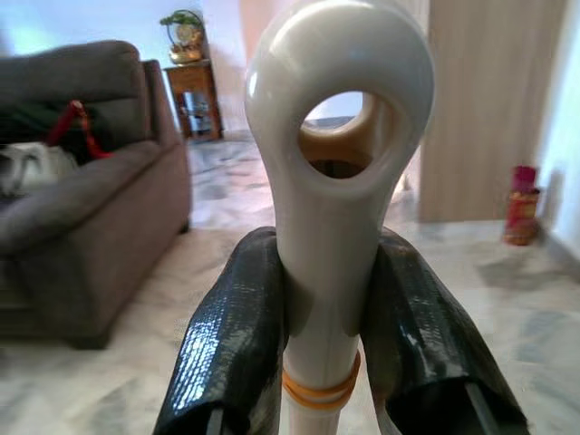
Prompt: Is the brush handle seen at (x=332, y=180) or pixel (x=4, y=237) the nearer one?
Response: the brush handle seen at (x=332, y=180)

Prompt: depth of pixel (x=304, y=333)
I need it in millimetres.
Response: 87 mm

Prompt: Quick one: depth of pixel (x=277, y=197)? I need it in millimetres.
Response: 68 mm

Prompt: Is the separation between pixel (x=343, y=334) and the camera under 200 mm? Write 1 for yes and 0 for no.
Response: 1

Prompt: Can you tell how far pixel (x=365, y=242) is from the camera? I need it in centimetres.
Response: 7.0 cm

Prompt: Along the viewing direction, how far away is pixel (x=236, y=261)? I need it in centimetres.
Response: 7.8 cm

